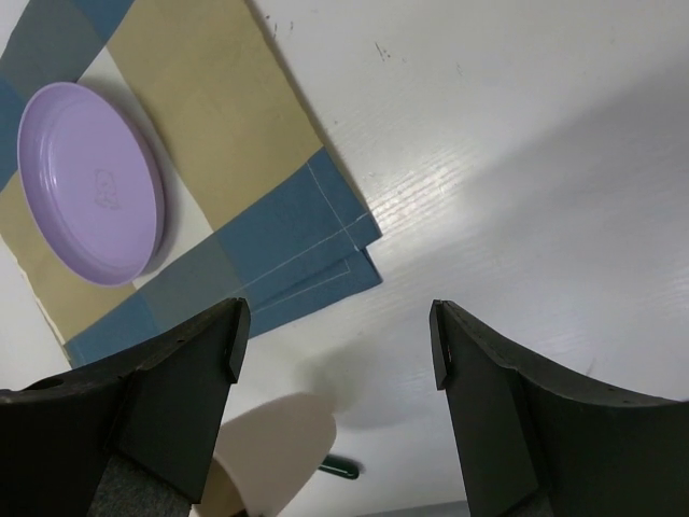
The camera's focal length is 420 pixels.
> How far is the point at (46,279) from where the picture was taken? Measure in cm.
Depth: 52.2 cm.
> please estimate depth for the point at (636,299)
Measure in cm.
25.7 cm from the camera.
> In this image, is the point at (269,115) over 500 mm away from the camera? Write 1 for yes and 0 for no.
0
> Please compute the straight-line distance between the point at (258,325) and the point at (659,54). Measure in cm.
Straight line: 34.9 cm.
